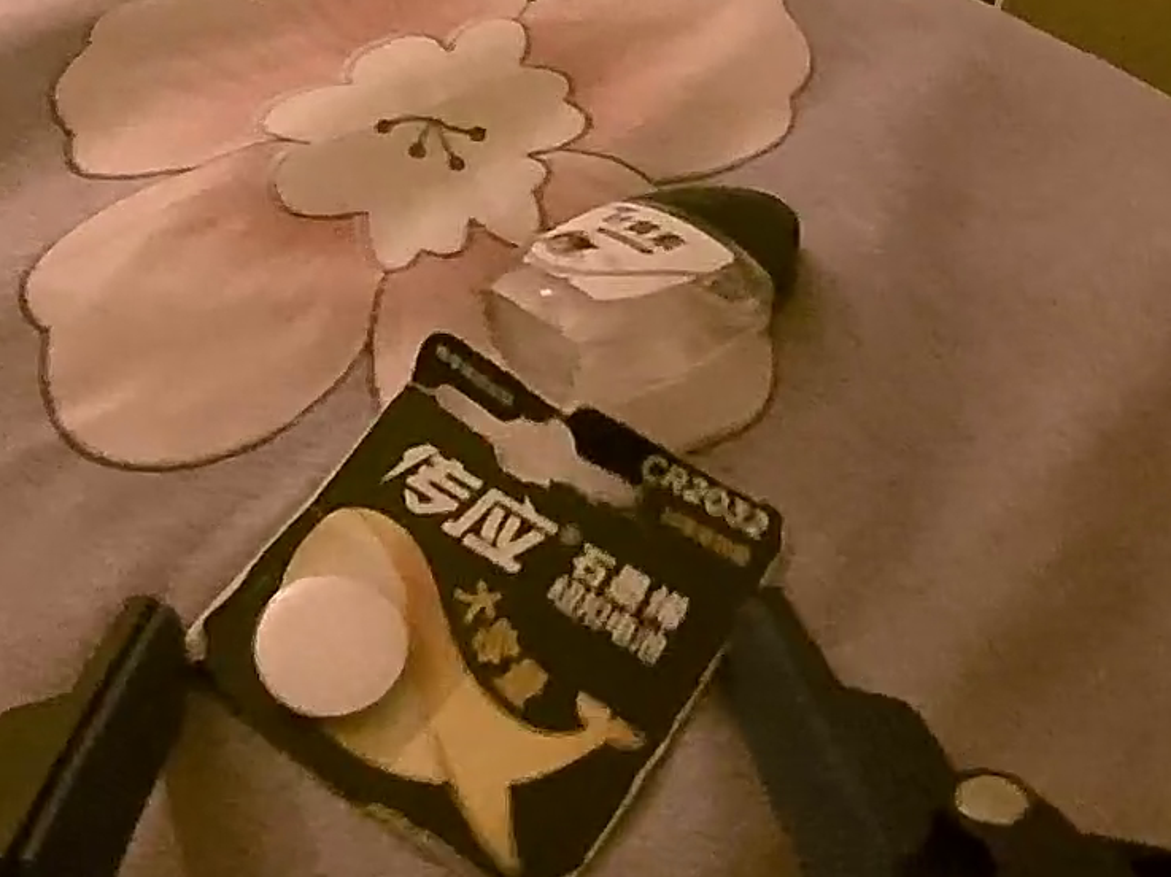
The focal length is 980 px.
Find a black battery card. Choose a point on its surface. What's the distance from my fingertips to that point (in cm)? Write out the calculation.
Where the fingertips would meet: at (457, 625), depth ≈ 13.1 cm
Black battery card: at (563, 594), depth ≈ 12.4 cm
Ahead = object depth - fingertip depth = 12.4 - 13.1 = -0.7 cm
Right of the fingertips ≈ 1.4 cm
Down from the fingertips ≈ -0.6 cm
Straight-line distance = √(ahead² + right² + down²) = √((-0.7)² + 1.4² + (-0.6)²) = 1.7 cm
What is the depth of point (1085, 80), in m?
0.20
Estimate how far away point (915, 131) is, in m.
0.18
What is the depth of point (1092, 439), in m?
0.14
